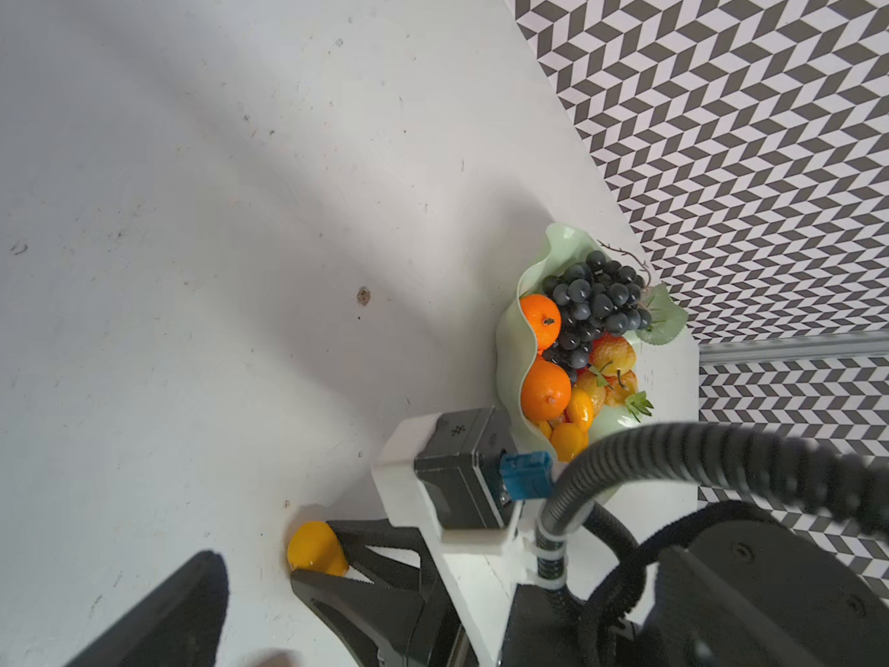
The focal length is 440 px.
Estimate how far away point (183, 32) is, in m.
0.223
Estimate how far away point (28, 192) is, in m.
0.174
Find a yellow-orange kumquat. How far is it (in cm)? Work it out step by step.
Location: (317, 549)
Endpoints: (288, 544), (343, 550)
Apparent size = √((343 − 288)² + (550 − 544)²) = 55 px
True size ≈ 2.9 cm
Depth = focal length × true size / apparent size = 440 × 2.9 / 55 = 23.2 cm
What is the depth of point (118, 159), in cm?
19.7
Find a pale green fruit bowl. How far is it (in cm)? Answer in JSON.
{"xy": [559, 240], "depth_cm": 38.5}
